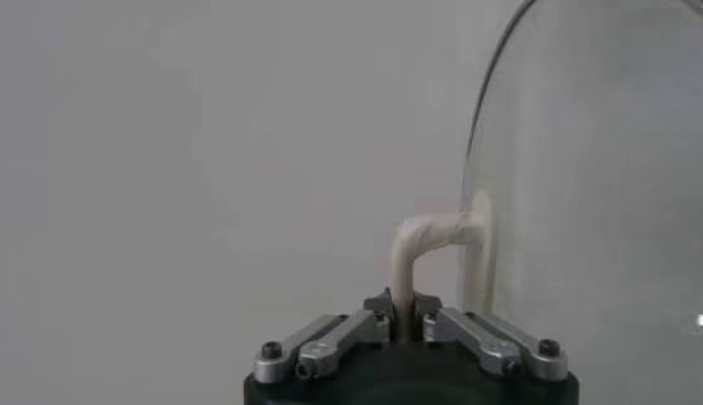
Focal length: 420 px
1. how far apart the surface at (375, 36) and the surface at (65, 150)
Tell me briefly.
About 41.1 cm, straight-line.
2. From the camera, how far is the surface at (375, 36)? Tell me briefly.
Approximately 52.5 cm.
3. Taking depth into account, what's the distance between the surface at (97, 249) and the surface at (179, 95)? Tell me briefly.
Close to 22.6 cm.
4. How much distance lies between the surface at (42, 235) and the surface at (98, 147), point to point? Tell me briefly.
roughly 13.5 cm
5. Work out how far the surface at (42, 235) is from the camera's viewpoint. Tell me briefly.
55.2 cm.
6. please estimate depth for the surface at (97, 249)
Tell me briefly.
Approximately 55.7 cm.
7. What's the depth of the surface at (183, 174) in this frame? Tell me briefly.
54.7 cm, roughly.
